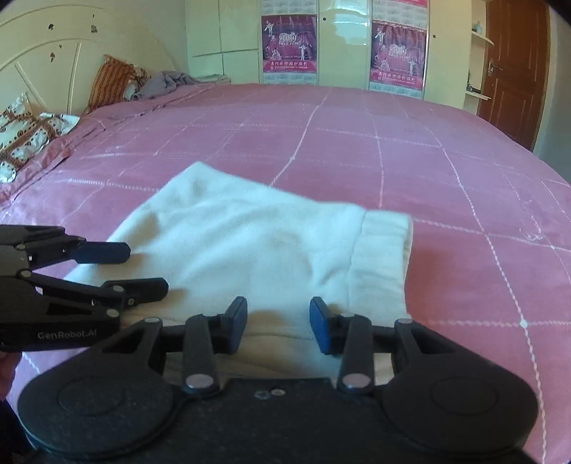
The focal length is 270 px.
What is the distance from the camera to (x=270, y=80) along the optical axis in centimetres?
170.4

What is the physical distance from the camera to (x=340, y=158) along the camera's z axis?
0.438m

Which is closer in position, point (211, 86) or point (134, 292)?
point (134, 292)

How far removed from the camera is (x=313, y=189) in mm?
361

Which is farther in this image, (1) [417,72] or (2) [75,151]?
(1) [417,72]

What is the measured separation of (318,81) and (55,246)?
1939 millimetres

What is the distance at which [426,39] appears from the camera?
1.218 meters

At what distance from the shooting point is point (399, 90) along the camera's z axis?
1533 mm

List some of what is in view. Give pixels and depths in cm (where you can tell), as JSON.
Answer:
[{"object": "crumpled grey cloth", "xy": [161, 84], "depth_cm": 109.0}, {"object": "headboard", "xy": [54, 54]}, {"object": "pants", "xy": [257, 250], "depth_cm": 20.0}]

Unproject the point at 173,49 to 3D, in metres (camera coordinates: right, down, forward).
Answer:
(-0.791, -1.426, 1.449)

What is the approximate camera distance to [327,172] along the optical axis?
40.0cm

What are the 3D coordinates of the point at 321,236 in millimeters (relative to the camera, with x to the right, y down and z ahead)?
(30, -6, 205)

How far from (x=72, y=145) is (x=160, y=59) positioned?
3.721ft

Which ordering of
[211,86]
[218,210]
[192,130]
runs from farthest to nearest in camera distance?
[211,86] > [192,130] > [218,210]

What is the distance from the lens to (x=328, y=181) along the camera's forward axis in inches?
14.87

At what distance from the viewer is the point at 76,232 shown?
0.290m

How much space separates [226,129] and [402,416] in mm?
630

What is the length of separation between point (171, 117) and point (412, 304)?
808mm
